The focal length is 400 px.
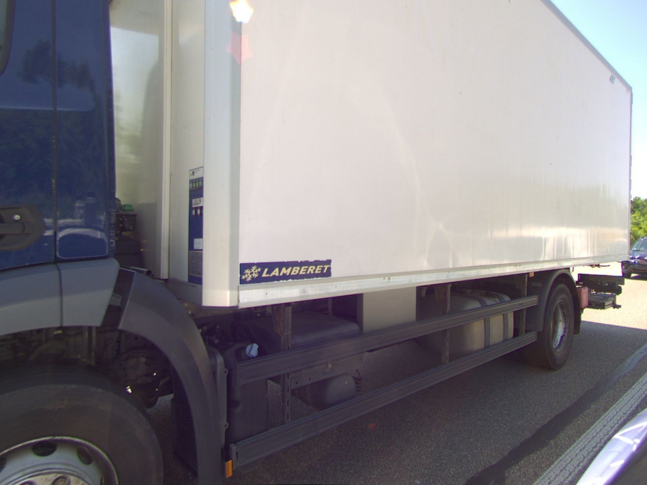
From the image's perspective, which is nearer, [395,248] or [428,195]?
[395,248]

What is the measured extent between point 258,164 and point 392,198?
1071 millimetres

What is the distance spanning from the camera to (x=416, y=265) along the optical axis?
109 inches

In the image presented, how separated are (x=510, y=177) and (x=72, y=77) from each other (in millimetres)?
3461

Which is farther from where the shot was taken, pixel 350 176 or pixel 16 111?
pixel 350 176

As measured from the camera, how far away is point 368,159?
8.08 ft

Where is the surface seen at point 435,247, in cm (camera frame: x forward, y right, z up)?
(294, 81, -3)

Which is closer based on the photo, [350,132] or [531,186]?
[350,132]

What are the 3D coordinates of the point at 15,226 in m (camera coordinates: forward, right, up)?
(1.33, -1.05, 0.05)

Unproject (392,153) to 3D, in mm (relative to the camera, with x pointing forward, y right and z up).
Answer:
(2593, 442, 547)

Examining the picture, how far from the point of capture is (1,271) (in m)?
1.32

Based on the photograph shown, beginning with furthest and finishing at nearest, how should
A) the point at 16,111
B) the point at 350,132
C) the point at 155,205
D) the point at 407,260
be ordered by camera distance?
the point at 407,260, the point at 155,205, the point at 350,132, the point at 16,111

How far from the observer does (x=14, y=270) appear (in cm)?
135

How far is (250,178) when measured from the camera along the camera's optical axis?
6.11ft

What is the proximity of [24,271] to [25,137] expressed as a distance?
0.47 metres

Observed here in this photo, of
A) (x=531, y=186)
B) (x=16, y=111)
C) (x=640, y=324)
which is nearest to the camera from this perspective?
(x=16, y=111)

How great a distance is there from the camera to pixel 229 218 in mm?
1886

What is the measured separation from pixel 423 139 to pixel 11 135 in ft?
7.62

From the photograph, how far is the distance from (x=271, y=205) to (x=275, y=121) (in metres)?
0.37

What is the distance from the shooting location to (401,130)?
261cm

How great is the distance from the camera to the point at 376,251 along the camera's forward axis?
2527mm

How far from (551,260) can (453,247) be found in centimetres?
188

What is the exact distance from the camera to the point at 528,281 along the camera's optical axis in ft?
15.3
